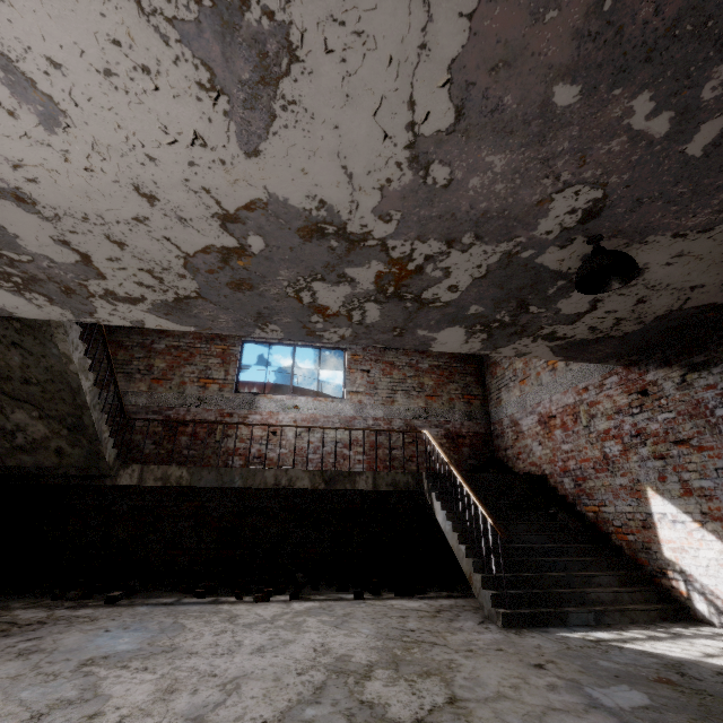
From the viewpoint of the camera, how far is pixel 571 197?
2523 mm

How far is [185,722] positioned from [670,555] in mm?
5487

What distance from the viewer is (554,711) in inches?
90.0

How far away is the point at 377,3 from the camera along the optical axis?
157 centimetres

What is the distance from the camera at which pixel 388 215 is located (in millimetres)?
2697

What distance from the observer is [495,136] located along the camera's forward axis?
6.95 ft

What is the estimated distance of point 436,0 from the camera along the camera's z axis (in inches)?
61.3

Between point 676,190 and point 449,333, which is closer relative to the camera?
point 676,190

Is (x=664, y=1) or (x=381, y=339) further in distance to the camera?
(x=381, y=339)

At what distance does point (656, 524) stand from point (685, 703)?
2.91 m

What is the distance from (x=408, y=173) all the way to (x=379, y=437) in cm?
683

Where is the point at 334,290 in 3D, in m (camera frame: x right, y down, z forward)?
(-0.27, -0.71, 3.65)

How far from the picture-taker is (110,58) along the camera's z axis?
69.7 inches

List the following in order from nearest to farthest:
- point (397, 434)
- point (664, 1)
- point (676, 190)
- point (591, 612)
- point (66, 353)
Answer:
point (664, 1) < point (676, 190) < point (591, 612) < point (66, 353) < point (397, 434)

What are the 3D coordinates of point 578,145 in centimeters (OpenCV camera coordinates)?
(130, -130, 216)

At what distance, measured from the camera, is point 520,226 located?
279 cm

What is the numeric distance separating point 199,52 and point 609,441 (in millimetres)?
6569

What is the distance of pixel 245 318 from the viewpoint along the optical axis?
13.8 feet

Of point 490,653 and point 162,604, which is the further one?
point 162,604

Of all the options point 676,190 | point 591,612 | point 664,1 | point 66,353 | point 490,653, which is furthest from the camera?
point 66,353

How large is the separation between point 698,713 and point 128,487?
8.45 m

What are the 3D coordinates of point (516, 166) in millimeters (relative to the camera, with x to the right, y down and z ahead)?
(990, -1242, 2305)

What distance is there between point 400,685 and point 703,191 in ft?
13.3
